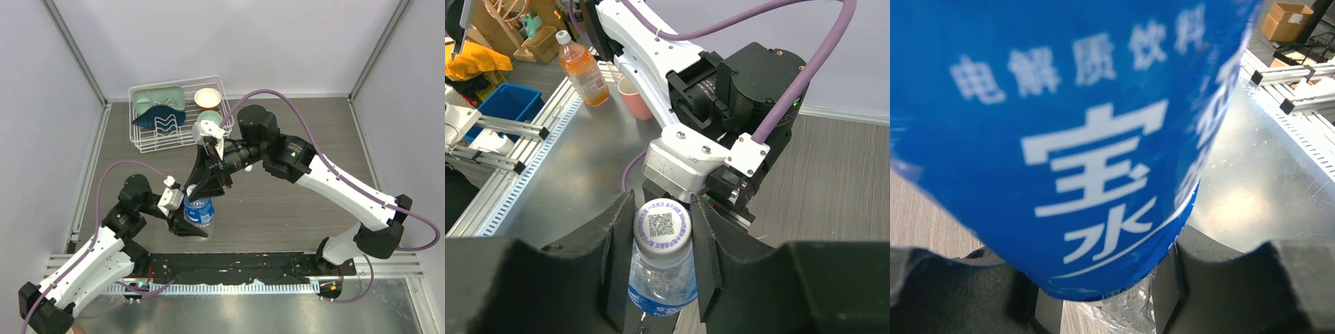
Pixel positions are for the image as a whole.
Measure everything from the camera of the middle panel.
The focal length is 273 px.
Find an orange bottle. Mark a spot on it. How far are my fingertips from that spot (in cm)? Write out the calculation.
Where the fingertips would meet: at (663, 199), depth: about 14.9 cm
Orange bottle: at (584, 69), depth: about 68.2 cm
Forward = object depth - fingertip depth = 68.2 - 14.9 = 53.3 cm
Right of the fingertips: about -20.9 cm
Down from the fingertips: about -26.1 cm
Straight-line distance = sqrt(forward^2 + right^2 + down^2) = sqrt(53.3^2 + (-20.9)^2 + (-26.1)^2) = 62.9 cm
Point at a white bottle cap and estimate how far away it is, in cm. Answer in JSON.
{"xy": [662, 222], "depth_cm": 13.0}
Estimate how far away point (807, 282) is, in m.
0.035
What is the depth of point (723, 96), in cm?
23.9
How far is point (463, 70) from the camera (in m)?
1.894
